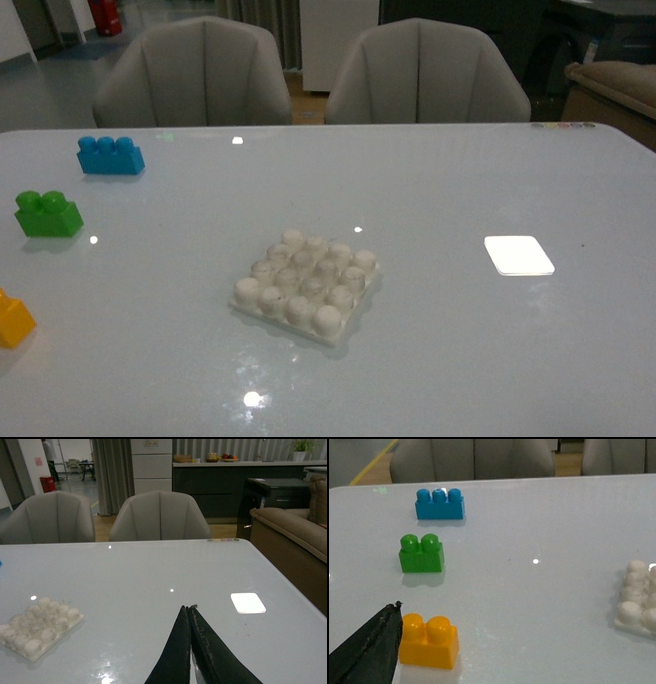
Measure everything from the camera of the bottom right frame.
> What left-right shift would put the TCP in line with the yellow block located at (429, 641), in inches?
3.3 inches left to line up with the yellow block located at (429, 641).
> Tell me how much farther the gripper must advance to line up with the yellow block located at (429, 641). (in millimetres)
Roughly 178 millimetres.
